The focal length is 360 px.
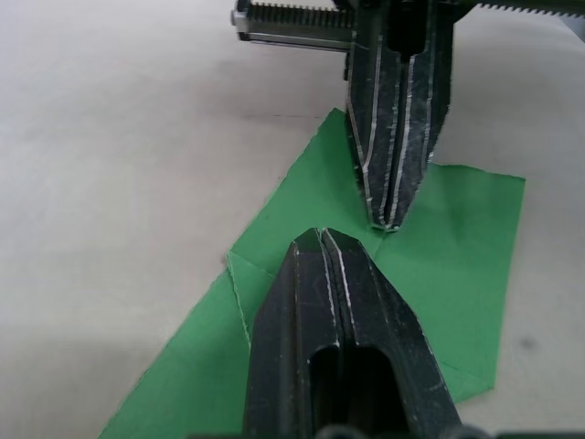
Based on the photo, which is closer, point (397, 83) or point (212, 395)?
point (212, 395)

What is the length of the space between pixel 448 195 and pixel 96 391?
11.3 centimetres

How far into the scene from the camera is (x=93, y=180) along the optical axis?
119 millimetres

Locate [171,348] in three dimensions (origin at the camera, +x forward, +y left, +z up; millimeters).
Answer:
(86, 29, -31)

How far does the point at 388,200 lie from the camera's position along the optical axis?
0.10m

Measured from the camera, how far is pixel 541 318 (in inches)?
3.83

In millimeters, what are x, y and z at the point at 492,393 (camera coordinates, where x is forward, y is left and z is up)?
(84, -47, -42)

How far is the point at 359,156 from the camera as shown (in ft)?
0.34

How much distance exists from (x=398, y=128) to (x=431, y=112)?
0.01 m

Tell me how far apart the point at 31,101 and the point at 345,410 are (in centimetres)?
16.3

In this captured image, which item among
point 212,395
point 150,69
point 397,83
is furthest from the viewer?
point 150,69

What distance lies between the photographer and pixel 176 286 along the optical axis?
3.80 inches

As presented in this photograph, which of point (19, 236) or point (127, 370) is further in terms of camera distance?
point (19, 236)

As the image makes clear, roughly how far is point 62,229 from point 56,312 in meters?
0.03

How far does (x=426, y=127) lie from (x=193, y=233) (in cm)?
7.4

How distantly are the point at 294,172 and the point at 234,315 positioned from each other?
5.5 centimetres

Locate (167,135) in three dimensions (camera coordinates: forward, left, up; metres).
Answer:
(0.135, 0.047, 0.031)

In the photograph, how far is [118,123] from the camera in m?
0.14

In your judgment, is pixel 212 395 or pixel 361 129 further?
pixel 361 129

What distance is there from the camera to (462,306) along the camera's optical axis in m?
0.10

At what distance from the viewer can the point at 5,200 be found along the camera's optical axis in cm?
11.2

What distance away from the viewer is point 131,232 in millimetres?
107

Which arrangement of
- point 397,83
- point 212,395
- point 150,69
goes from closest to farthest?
1. point 212,395
2. point 397,83
3. point 150,69
